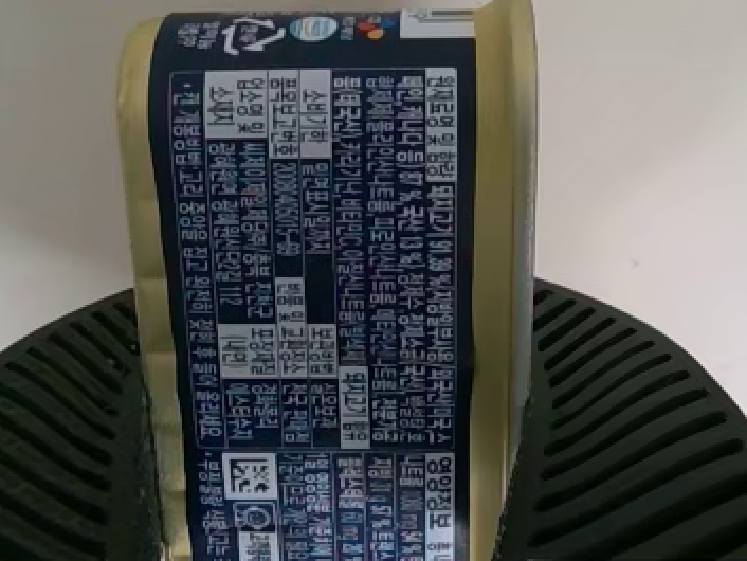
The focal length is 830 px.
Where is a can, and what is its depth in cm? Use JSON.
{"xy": [331, 166], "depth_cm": 9.3}
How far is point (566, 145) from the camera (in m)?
0.182
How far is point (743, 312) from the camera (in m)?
0.203
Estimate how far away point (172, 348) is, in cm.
9.9
